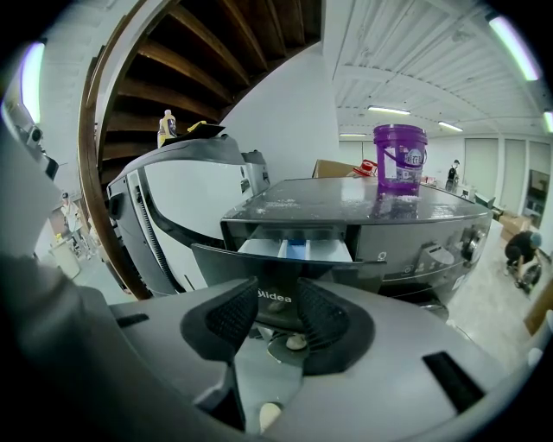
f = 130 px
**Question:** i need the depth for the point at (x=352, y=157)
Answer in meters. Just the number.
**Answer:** 4.87

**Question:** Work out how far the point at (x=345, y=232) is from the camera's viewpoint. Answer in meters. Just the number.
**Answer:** 0.15

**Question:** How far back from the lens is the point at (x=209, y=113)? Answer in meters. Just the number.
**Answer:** 1.21

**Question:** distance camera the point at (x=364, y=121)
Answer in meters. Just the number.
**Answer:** 3.40

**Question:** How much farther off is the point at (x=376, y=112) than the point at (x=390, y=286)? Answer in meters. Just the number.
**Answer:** 2.63

